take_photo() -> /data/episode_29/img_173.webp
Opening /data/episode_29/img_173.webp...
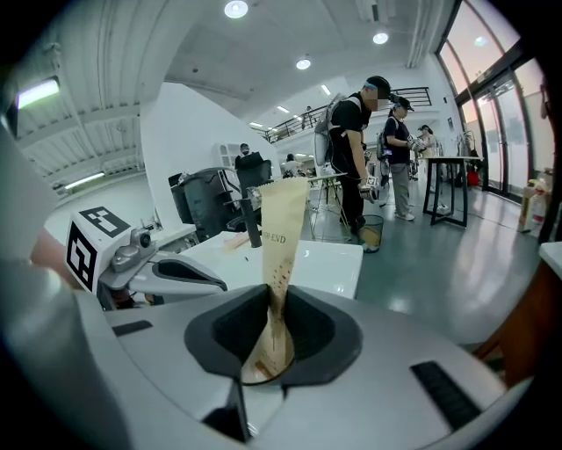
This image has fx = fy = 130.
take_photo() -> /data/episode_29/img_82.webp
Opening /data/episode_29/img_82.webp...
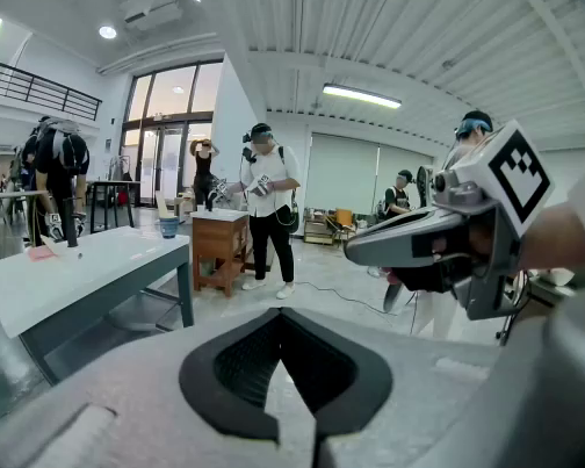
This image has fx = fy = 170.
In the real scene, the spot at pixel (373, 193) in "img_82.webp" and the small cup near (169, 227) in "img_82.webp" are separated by four hundred thirty-four centimetres, point to point.
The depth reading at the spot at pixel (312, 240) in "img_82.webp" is four hundred five centimetres.
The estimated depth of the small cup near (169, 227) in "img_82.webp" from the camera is sixty-five centimetres.
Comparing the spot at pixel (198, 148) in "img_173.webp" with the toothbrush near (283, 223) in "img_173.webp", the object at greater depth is the spot at pixel (198, 148) in "img_173.webp".
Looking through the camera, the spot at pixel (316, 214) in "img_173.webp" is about two hundred thirty-one centimetres away.
